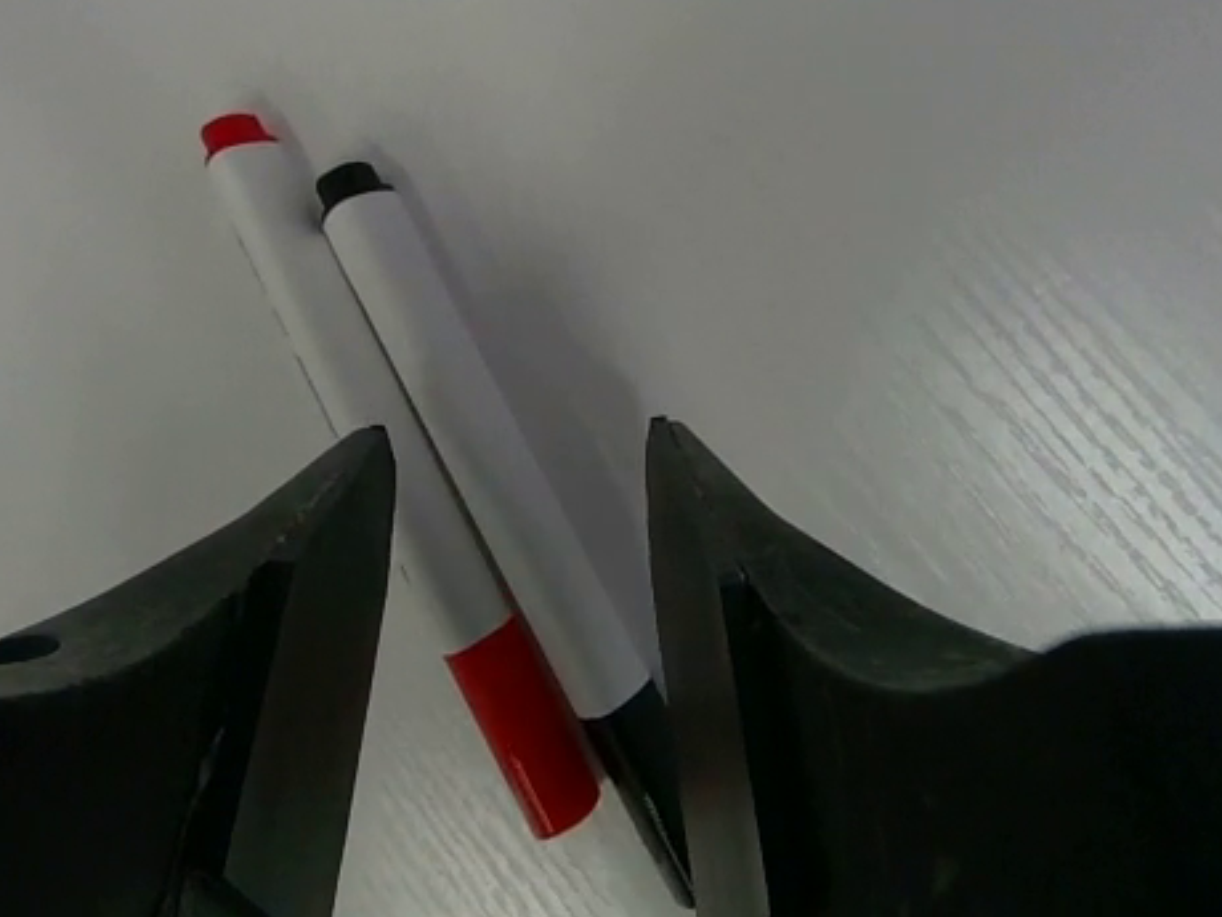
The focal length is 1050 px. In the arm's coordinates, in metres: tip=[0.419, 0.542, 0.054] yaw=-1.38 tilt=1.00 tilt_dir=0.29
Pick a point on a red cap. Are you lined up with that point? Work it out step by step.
Red cap: pixel (516, 705)
Where the gripper would land if it went straight down: (532, 443)
Offset right in the picture: about -0.002 m
Offset up in the picture: about -0.038 m
Picture right, in the arm's axes = (cos(yaw), sin(yaw)) = (cos(-1.38), sin(-1.38)) = (0.190, -0.982)
Picture up, in the arm's axes = (-sin(yaw), cos(yaw)) = (0.982, 0.190)
Move = offset right * picture right + offset up * picture up = -0.002 * (0.190, -0.982) + (-0.038) * (0.982, 0.190) = (-0.038, -0.005) m
Goal = tip + move = (0.419, 0.542) + (-0.038, -0.005) = (0.381, 0.537) m
Distance to move = sqrt((-0.038)^2 + (-0.005)^2) = 0.038 m
Lined up (within 0.02 m)? 0.038 >= 0.02, so no
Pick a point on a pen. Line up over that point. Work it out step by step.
Pen: pixel (264, 187)
Where the gripper would land if it went straight down: (532, 443)
Offset right in the picture: about -0.042 m
Offset up in the picture: about 0.041 m
Picture right, in the arm's axes = (cos(yaw), sin(yaw)) = (cos(-1.38), sin(-1.38)) = (0.190, -0.982)
Picture up, in the arm's axes = (-sin(yaw), cos(yaw)) = (0.982, 0.190)
Move = offset right * picture right + offset up * picture up = -0.042 * (0.190, -0.982) + 0.041 * (0.982, 0.190) = (0.032, 0.049) m
Goal = tip + move = (0.419, 0.542) + (0.032, 0.049) = (0.451, 0.591) m
Distance to move = sqrt(0.032^2 + 0.049^2) = 0.059 m
Lined up already (within 0.02 m)? 0.059 >= 0.02, so no
